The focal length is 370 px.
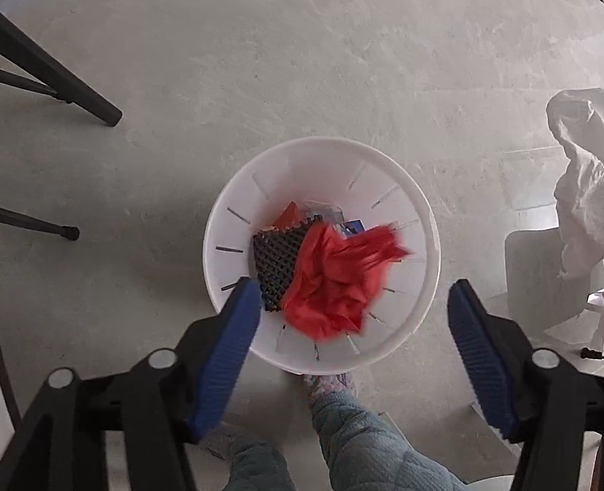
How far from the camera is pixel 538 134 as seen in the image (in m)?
0.933

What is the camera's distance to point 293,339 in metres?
0.444

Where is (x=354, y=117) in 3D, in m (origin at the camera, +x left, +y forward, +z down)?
(-0.134, 0.922, -0.335)

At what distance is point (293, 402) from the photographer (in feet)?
2.900

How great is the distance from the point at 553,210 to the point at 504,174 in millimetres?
209

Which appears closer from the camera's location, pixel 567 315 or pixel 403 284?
pixel 403 284

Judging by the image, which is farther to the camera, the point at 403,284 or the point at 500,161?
the point at 500,161

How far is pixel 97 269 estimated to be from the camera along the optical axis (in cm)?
88.6

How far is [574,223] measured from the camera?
0.312ft

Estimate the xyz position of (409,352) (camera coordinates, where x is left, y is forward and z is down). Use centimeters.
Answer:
(-26.8, 89.4, 28.2)

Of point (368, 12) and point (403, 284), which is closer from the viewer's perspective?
point (403, 284)

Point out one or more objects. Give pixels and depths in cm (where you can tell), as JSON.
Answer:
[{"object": "white slotted bin", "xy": [323, 145], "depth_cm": 38.5}, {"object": "crumpled red bag", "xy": [341, 282]}]

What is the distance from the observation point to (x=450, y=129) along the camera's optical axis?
3.036ft

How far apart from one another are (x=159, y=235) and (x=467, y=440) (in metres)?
1.013

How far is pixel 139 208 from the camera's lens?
897mm

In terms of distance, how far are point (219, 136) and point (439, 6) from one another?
2.689ft

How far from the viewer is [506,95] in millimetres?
937

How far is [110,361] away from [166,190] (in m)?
0.487
